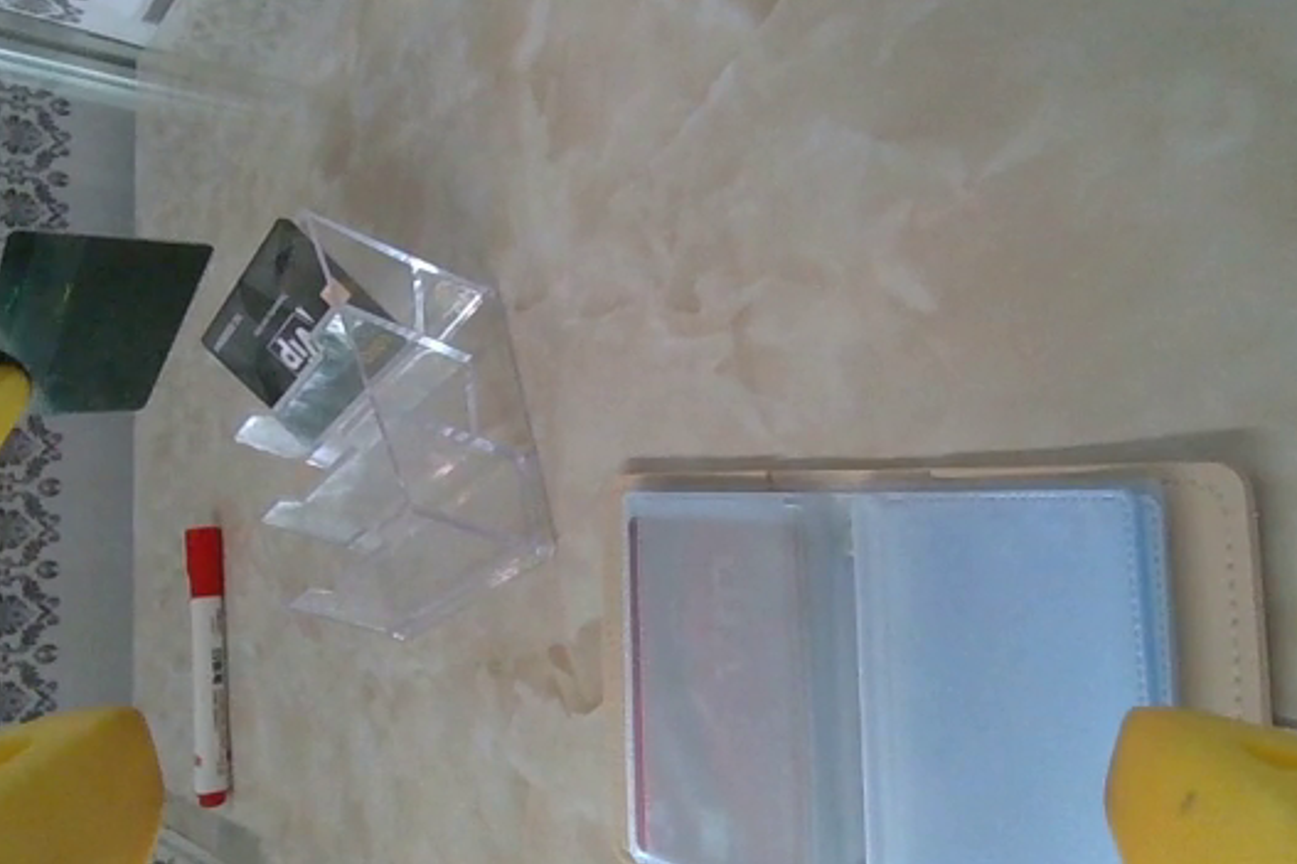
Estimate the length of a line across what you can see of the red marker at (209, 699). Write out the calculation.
Physical size ~ 14.6 cm
Endpoints: (202, 525), (214, 805)
Size in the image = sqrt((214 - 202)**2 + (805 - 525)**2) = 280 px
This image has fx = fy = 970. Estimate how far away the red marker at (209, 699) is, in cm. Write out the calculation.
Depth = focal length * physical size / size in the image = 970 * 14.6 / 280 = 50.6 cm
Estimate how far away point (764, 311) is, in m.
0.24
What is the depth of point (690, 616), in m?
0.24
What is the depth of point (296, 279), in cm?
31.3
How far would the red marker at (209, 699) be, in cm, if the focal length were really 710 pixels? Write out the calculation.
Depth = focal length * physical size / size in the image = 710 * 14.6 / 280 = 37.0 cm
